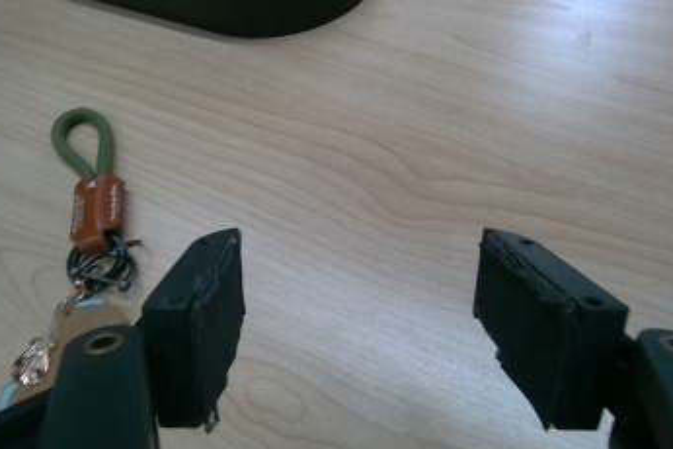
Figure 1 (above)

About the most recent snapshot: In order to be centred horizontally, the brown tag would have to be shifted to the right.
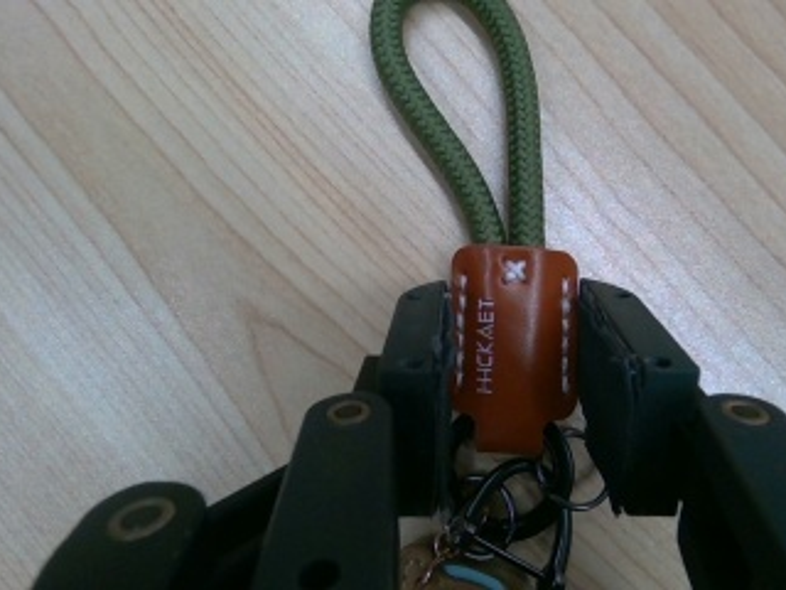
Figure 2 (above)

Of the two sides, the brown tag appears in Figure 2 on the right.
